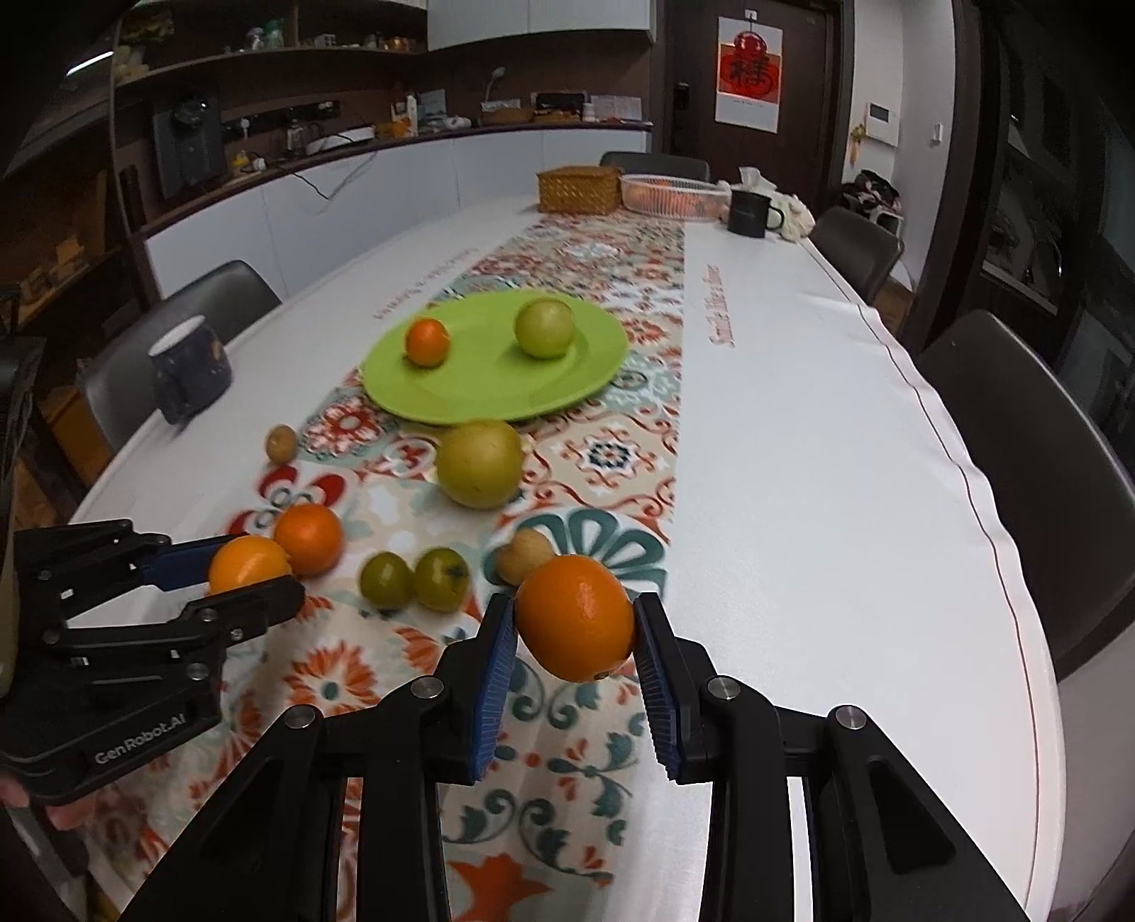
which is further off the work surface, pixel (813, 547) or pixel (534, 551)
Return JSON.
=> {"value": "pixel (534, 551)"}
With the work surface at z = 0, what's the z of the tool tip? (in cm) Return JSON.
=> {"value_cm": 6.8}
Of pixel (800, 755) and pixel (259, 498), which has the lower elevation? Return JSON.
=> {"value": "pixel (259, 498)"}
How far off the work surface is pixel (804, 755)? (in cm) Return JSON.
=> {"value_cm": 11.2}
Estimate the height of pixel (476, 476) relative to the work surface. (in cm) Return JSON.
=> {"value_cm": 3.5}
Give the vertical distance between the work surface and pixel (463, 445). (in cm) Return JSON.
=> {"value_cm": 4.4}
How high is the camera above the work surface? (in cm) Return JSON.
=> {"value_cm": 18.8}
